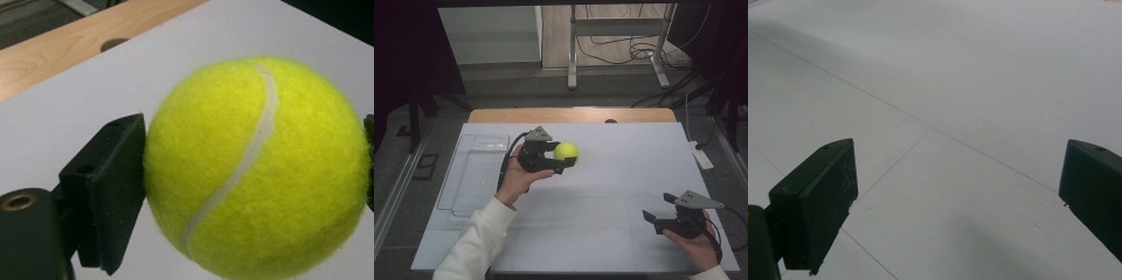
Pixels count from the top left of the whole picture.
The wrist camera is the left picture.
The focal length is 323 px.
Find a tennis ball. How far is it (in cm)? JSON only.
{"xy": [256, 168], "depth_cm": 6.9}
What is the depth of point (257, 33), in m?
0.437
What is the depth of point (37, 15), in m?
1.523
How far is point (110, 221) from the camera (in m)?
0.079
